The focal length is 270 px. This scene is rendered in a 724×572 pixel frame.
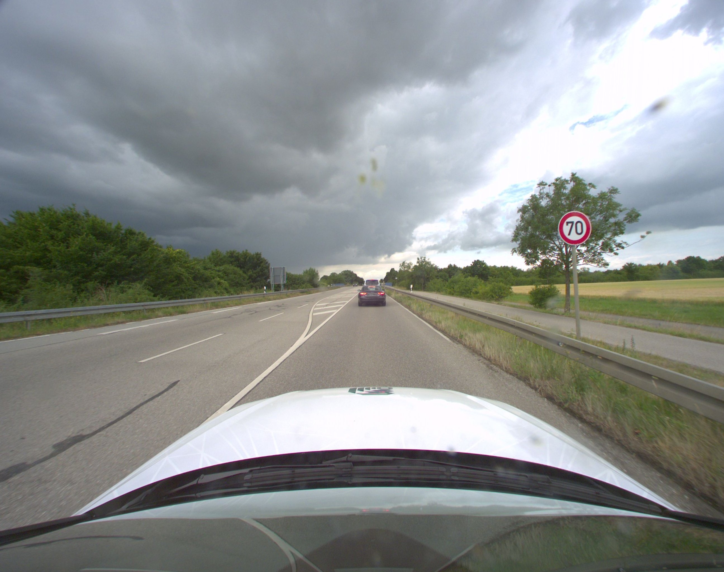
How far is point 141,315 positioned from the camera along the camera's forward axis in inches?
484

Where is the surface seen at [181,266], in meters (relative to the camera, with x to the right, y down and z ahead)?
(-17.47, -1.67, 25.46)

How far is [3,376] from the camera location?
461 centimetres

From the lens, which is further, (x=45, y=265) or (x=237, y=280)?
(x=237, y=280)

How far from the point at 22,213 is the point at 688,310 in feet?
142

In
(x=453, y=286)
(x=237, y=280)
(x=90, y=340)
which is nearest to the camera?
(x=90, y=340)

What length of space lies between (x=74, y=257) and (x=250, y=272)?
3020 centimetres

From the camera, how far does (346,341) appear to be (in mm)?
6988

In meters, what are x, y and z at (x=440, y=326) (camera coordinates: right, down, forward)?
(2.37, 1.35, 8.68)

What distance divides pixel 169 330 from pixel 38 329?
13.9 feet

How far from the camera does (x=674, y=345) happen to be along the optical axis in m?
6.41

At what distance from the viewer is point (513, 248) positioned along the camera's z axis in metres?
15.3

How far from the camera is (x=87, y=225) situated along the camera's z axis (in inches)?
688

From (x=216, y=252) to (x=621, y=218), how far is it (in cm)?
4839

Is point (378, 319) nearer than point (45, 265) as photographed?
Yes

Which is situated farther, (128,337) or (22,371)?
(128,337)

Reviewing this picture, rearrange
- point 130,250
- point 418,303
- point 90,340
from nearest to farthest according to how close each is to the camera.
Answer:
point 90,340 < point 418,303 < point 130,250

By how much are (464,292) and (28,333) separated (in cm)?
2865

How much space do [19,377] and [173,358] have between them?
2165mm

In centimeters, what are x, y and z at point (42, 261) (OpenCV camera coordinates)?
(-2030, -140, 1696)

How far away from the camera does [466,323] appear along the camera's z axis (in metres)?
7.76

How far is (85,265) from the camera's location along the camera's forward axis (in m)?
16.4

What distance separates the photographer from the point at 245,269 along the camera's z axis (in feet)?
160
